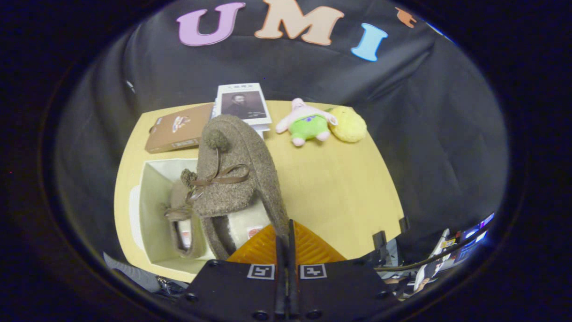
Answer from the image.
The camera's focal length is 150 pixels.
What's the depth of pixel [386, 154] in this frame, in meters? About 1.002 meters.
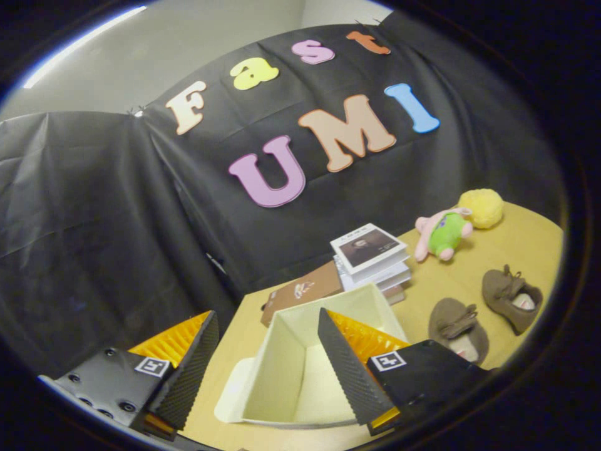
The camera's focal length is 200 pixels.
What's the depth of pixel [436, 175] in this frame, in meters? About 0.799 meters.
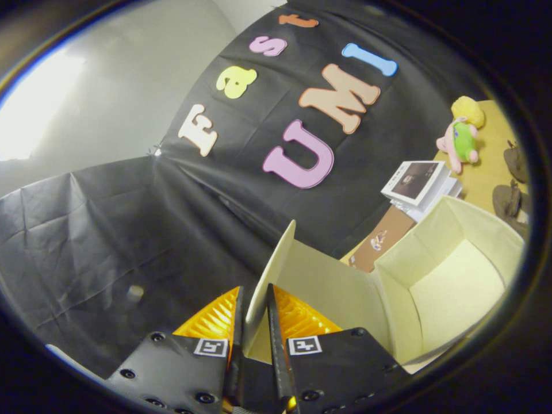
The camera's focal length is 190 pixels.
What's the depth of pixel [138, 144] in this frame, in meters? About 1.180 meters.
